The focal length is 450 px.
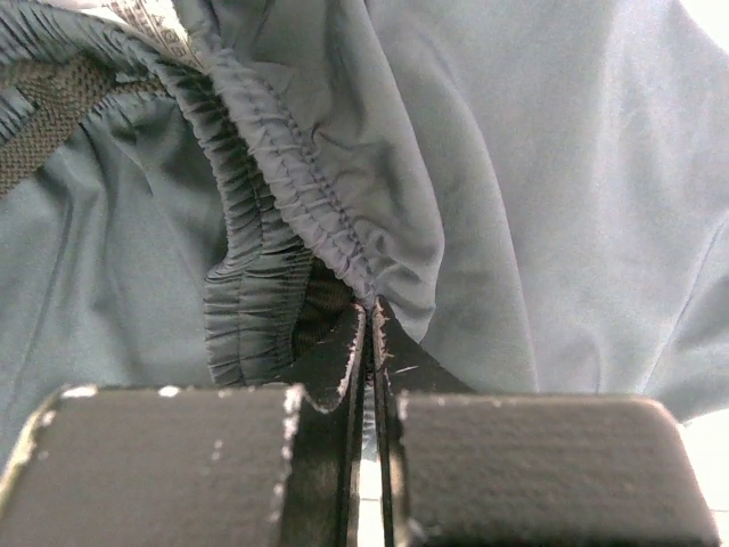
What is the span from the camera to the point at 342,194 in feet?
0.486

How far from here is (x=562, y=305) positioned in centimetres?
18.8

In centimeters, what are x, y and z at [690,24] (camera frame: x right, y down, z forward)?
(11.9, -9.3, 16.4)

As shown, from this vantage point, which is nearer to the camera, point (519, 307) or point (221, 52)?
point (221, 52)

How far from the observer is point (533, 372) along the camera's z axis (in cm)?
18.1

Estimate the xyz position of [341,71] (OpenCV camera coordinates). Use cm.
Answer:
(-0.8, -6.3, 13.7)

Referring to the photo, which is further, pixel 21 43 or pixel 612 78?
pixel 612 78

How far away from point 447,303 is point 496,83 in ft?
0.268

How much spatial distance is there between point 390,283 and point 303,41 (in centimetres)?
7.9

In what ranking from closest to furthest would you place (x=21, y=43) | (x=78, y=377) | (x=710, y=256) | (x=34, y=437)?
(x=34, y=437) < (x=21, y=43) < (x=78, y=377) < (x=710, y=256)

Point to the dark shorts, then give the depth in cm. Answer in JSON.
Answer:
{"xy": [547, 172], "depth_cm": 16.9}

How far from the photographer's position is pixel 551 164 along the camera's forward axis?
6.60 inches

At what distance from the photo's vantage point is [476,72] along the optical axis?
6.07 inches

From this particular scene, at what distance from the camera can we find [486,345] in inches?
6.83

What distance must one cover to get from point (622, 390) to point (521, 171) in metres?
0.127

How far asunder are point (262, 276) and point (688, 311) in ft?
0.674

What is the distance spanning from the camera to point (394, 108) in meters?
0.141

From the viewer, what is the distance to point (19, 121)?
0.389 ft
